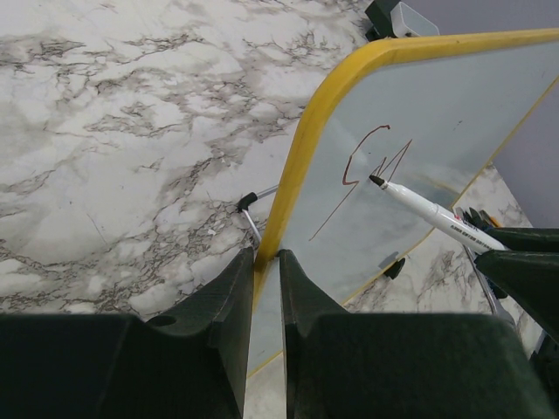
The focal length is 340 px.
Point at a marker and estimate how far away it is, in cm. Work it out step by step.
Pixel: (439, 217)
Edges: (372, 174), (491, 249)
Span in pixels = sqrt((491 - 372)**2 + (249 - 174)**2) = 141 px
Real span ~ 7.0 cm
Distance from the camera = focal length * real span / span in pixels = 340 * 7.0 / 141 = 16.9 cm
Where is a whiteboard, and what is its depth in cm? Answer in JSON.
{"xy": [425, 122], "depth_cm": 15.7}
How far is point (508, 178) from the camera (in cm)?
73.8
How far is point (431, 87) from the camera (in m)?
0.133
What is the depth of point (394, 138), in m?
0.144
